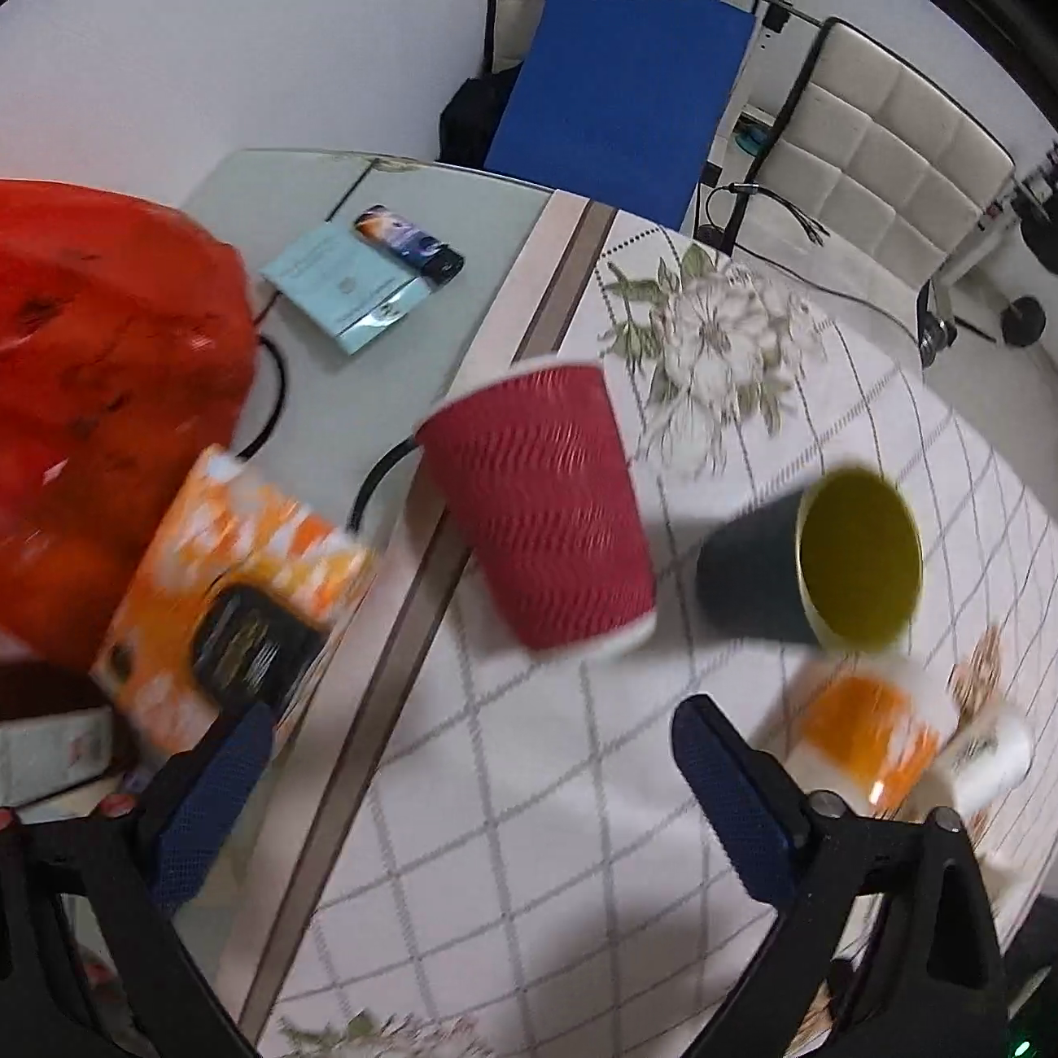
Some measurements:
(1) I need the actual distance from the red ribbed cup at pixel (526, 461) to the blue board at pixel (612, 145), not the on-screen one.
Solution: 629 mm
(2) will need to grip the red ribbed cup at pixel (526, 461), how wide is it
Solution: 67 mm
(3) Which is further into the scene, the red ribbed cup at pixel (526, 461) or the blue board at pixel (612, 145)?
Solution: the blue board
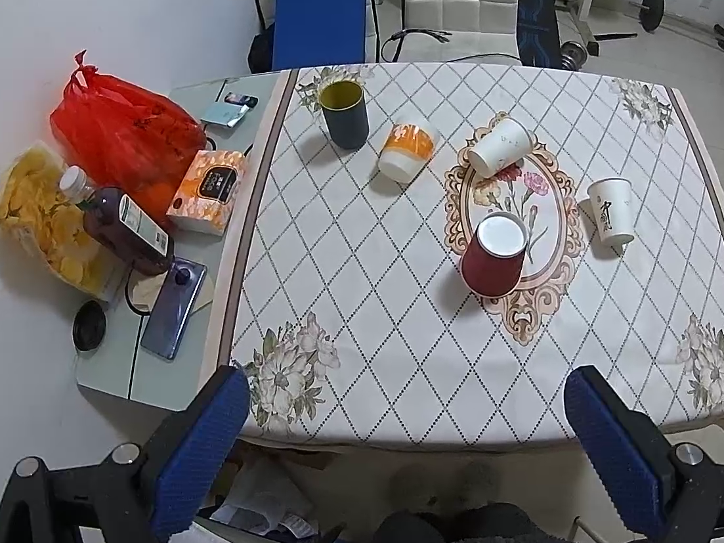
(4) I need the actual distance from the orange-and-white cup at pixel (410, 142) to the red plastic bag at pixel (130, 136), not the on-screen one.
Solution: 447 mm
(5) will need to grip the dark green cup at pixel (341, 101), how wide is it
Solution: 64 mm
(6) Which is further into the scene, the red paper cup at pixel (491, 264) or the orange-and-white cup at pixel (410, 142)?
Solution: the orange-and-white cup
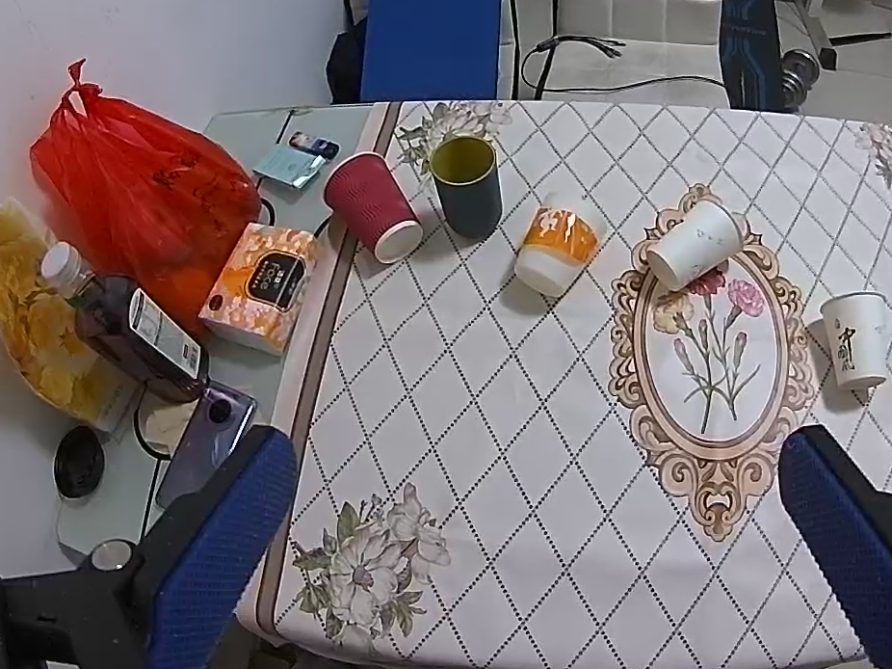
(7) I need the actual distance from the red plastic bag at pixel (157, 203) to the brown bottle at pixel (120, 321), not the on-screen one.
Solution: 159 mm
